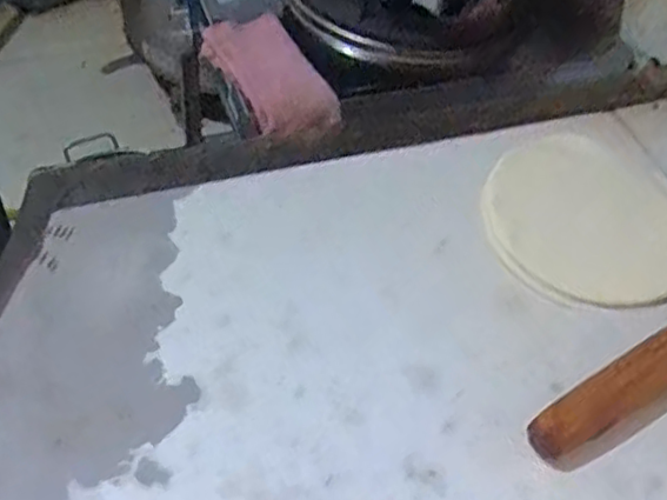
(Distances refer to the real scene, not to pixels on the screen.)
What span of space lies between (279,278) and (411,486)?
0.18m

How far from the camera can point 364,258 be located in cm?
59.0

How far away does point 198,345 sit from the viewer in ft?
1.70

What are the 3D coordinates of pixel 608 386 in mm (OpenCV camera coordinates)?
(180, 89, 499)

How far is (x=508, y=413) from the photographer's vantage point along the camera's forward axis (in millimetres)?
512

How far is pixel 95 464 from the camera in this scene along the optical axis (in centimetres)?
45.5

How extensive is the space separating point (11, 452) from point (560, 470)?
0.35 metres

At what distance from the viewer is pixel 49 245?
555mm

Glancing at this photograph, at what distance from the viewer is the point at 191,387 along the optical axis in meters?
0.50

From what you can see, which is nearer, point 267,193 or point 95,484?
point 95,484

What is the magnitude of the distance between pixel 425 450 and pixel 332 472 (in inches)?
2.48

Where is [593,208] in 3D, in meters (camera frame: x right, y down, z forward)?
(0.210, -0.033, 0.623)

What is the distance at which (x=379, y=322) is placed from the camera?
0.56 meters

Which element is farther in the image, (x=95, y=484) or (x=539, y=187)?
(x=539, y=187)

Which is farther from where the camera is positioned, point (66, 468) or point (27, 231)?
point (27, 231)

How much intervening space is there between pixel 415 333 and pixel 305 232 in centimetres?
11.8

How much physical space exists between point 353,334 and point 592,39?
63.1cm

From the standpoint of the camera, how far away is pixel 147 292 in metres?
0.53

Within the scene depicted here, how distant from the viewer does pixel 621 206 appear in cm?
62.8

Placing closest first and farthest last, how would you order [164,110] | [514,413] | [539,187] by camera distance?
[514,413] < [539,187] < [164,110]

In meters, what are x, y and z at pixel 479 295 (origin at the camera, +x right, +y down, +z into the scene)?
(0.110, 0.035, 0.575)

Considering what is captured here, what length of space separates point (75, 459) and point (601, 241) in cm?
42.3

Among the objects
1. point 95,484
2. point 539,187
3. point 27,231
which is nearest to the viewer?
point 95,484
